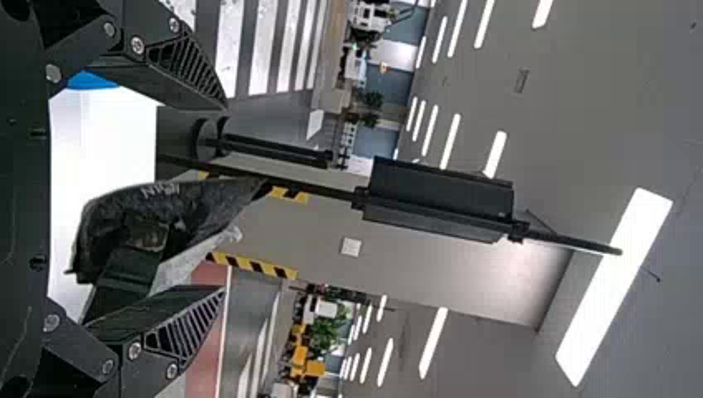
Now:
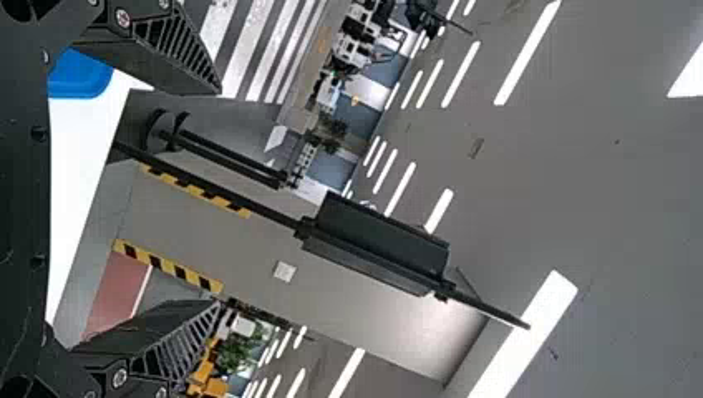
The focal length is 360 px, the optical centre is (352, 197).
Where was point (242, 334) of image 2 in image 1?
[327, 316]
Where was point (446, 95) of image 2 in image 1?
[478, 34]
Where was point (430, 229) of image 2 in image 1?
[489, 174]
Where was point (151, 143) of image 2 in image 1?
[201, 153]
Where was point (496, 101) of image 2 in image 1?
[535, 23]
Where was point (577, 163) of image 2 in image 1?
[645, 63]
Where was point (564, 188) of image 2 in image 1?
[634, 96]
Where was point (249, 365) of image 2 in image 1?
[340, 343]
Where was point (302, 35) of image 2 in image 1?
[316, 13]
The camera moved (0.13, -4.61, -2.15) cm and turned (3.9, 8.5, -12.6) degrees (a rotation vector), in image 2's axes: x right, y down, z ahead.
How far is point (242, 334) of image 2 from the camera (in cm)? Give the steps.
In image 1: (327, 316)
Lens distortion: small
With the camera's turn undone = (327, 316) rotated by (-3.9, -8.5, 12.6) degrees = (242, 333)
Shift in y = 333 - 334 = -1 px, too small to triangulate
Depth ~ 800.0 cm
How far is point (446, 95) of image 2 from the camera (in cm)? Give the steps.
In image 1: (478, 34)
Lens distortion: small
With the camera's turn undone = (478, 34) rotated by (-3.9, -8.5, 12.6) degrees = (446, 92)
Shift in y = 92 - 95 = -3 px, too small to triangulate
Depth ~ 619.1 cm
